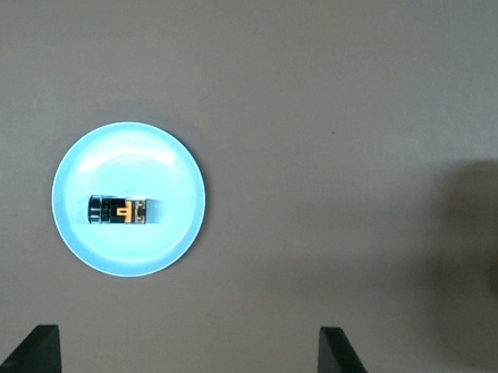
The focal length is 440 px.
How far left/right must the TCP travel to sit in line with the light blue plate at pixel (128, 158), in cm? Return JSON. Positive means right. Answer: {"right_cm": -9.8}
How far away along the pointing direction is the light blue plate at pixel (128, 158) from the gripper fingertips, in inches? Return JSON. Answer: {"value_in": 15.0}
